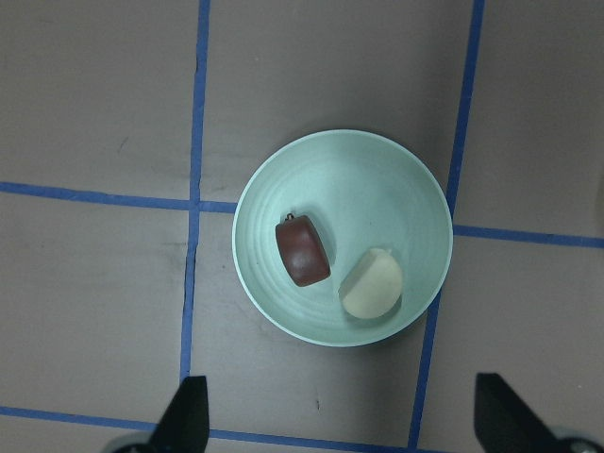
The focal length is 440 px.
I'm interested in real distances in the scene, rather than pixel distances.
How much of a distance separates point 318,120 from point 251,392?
0.282 m

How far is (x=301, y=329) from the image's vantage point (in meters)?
0.417

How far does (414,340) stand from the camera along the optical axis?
1.437 ft

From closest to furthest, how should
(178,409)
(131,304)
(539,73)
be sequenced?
(178,409), (539,73), (131,304)

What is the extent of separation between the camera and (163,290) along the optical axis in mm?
435

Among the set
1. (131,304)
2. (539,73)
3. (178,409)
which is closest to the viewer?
(178,409)

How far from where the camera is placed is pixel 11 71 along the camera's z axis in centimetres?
40.2

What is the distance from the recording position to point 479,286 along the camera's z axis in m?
0.427

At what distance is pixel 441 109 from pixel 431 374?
10.27 inches

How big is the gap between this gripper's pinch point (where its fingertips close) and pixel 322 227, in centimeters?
26.3

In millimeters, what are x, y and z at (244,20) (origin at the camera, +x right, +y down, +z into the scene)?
(-55, -184, 391)

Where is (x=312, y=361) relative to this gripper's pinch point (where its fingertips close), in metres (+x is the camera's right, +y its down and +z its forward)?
(-0.005, 0.080, 0.284)

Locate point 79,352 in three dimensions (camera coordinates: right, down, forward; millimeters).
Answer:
(-233, 130, 448)

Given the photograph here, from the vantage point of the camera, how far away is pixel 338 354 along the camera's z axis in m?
0.442

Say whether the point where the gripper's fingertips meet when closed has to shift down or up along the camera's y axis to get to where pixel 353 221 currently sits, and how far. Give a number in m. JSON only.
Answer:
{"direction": "up", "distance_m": 0.063}

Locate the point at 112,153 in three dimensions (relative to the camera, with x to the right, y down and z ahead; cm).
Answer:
(-18.3, -6.9, 41.3)

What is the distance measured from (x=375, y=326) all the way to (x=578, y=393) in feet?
0.741

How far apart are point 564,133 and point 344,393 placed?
32.8cm

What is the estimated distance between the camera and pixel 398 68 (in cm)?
39.5

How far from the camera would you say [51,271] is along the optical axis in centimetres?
43.4

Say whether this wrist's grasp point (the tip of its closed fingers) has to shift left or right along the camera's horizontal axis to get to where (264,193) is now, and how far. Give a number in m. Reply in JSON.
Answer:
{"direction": "left", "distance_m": 0.050}

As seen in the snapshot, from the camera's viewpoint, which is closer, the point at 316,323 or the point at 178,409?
the point at 178,409

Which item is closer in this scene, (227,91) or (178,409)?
(178,409)

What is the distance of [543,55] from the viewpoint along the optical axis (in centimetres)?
39.0

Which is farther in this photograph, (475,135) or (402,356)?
(402,356)

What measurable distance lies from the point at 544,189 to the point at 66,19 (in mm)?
467

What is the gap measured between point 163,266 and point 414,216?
248 millimetres
